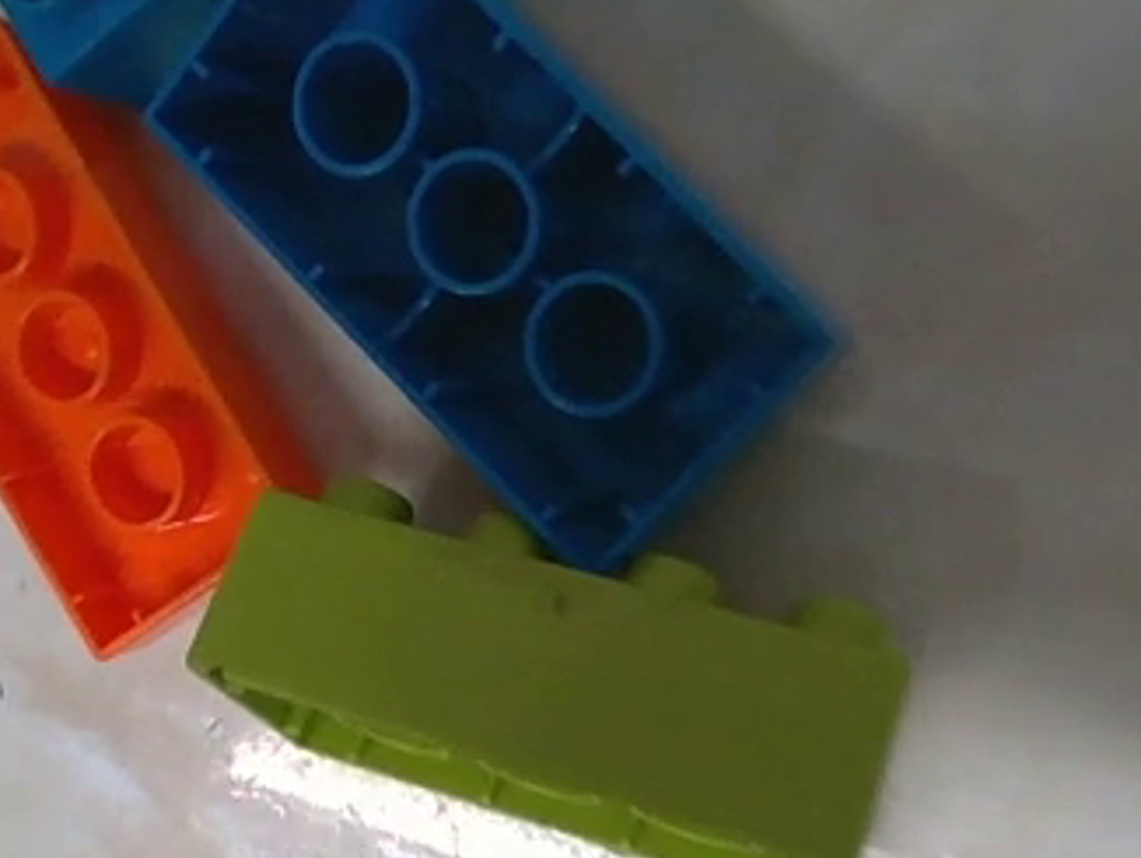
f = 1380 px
Compute the depth of the blue brick at 383,120 in camera coordinates.
13 cm
In the real world, how long is the long lime green brick at 670,726?
6 cm
Depth reading at the orange-red lego at 127,429?
16 cm
Straight-line distance, the long lime green brick at 670,726 to the orange-red lego at 127,429?
8 cm
For this image, determine the depth of the long lime green brick at 670,726.
12 cm
